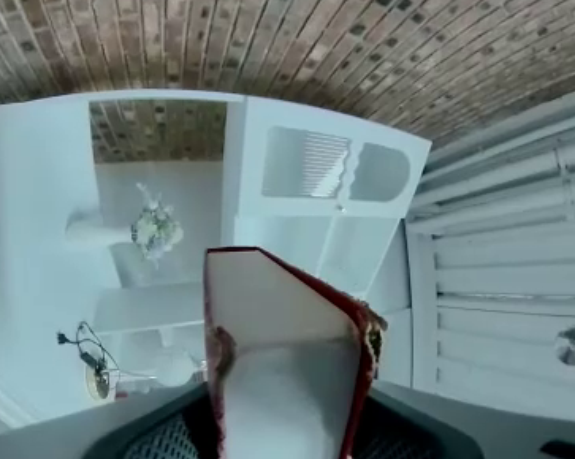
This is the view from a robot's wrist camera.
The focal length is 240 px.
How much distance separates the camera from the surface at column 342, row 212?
31.8 in
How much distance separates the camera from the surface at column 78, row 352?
20.1 in
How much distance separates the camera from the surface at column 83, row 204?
24.3 in
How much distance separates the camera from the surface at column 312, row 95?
35.7 in
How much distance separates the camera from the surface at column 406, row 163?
32.1 in
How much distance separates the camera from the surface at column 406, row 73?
31.4 in
